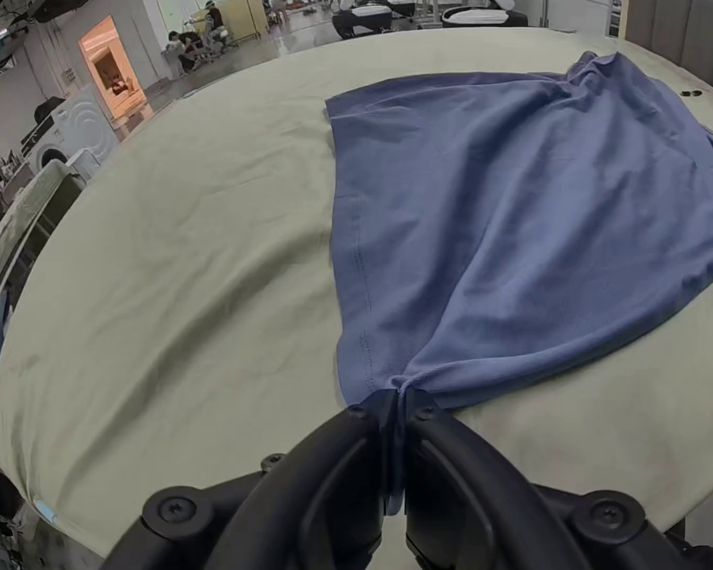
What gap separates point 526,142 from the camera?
24.3cm

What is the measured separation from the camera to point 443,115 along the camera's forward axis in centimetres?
29.3

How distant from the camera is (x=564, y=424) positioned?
12.4 centimetres

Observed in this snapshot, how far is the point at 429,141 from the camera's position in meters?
0.272

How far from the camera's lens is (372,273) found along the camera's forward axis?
202mm

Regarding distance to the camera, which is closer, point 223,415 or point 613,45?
point 223,415

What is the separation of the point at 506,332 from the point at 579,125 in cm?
28.8

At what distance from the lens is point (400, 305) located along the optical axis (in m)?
0.177

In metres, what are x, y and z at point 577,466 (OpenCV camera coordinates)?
(0.112, 0.100, 0.110)

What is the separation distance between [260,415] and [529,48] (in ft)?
2.797

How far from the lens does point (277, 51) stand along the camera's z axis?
352.7 cm

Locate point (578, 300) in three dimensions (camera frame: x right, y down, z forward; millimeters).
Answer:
(140, 12, 154)

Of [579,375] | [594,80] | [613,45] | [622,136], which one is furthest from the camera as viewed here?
[613,45]

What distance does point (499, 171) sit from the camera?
0.756 ft

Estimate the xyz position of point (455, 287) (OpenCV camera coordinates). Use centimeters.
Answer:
(6.2, 0.2, 18.1)

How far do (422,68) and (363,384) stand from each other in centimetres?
53.8

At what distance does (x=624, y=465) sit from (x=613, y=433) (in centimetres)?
2.1

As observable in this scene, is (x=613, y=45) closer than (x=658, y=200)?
No

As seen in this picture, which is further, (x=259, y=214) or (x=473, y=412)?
(x=259, y=214)

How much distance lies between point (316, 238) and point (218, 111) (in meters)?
0.527

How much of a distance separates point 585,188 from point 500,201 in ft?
0.282

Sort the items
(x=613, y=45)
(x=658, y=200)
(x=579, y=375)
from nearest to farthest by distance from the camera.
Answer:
(x=579, y=375) → (x=658, y=200) → (x=613, y=45)

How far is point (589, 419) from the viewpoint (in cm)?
12.1
